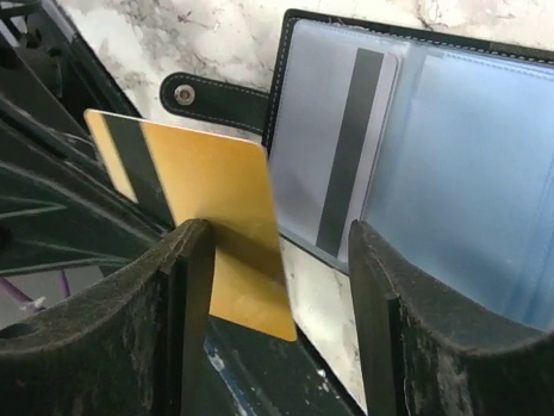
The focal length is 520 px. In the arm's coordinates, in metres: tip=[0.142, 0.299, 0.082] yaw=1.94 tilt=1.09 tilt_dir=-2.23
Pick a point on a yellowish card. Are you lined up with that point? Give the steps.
Yellowish card: at (191, 173)
Where the gripper would land, going straight down: (279, 230)
Gap right in the image ≈ -0.007 m
Gap up in the image ≈ 0.016 m
Image right, in the arm's axes = (cos(yaw), sin(yaw)) = (cos(1.94), sin(1.94)) = (-0.361, 0.933)
Image up, in the arm's axes = (-sin(yaw), cos(yaw)) = (-0.933, -0.361)
Move = gap right * image right + gap up * image up = -0.007 * (-0.361, 0.933) + 0.016 * (-0.933, -0.361) = (-0.012, -0.012) m
Target = tip + move = (0.142, 0.299) + (-0.012, -0.012) = (0.130, 0.287) m
Distance to move = sqrt((-0.012)^2 + (-0.012)^2) = 0.017 m
Lined up (within 0.02 m)? 0.017 < 0.02, so yes
